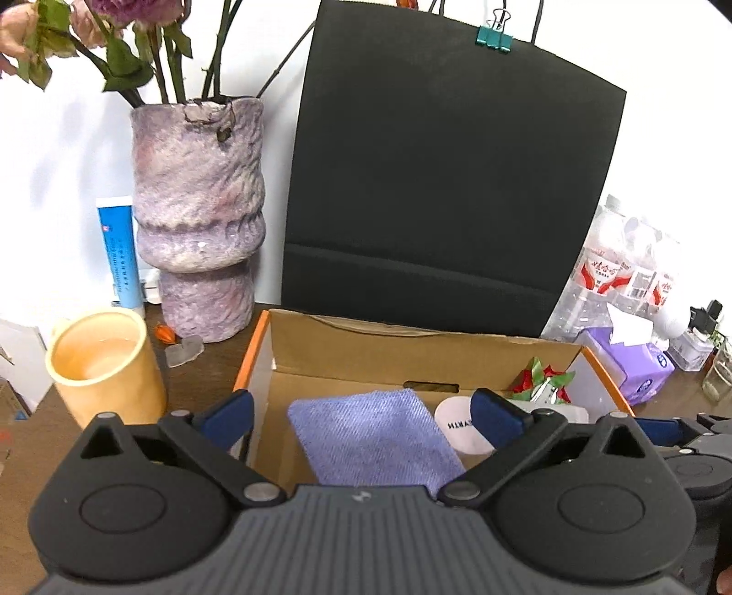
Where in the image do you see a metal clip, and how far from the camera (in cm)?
(545, 382), 29.7 cm

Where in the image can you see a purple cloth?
(375,435)

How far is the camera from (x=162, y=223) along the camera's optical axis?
0.239m

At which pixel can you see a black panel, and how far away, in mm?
(449, 183), 235 mm

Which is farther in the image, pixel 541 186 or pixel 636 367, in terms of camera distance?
pixel 636 367

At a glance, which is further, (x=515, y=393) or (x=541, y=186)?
(x=515, y=393)

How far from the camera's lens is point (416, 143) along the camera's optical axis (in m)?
0.220

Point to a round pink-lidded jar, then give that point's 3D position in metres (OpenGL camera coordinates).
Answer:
[458,430], at (0.068, -0.087, -0.227)

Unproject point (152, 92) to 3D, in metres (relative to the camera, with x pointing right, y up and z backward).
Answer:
(-0.239, 0.245, -0.275)

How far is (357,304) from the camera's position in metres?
0.291

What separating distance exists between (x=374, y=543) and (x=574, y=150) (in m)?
0.281

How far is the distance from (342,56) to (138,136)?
17.1 cm

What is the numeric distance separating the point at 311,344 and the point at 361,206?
125mm

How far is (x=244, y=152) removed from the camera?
0.247m

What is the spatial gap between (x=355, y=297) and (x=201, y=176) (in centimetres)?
16.1

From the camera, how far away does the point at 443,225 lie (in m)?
0.253

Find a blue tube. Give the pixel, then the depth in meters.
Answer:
[119, 252], 0.289 meters

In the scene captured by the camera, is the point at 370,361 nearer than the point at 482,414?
No

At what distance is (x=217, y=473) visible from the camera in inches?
2.50

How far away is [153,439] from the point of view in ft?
0.253

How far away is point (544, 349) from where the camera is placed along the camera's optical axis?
0.306 metres

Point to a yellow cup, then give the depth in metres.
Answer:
(105, 362), 0.240 metres

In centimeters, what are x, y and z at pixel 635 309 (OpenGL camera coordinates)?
(38.6, -0.2, -36.9)
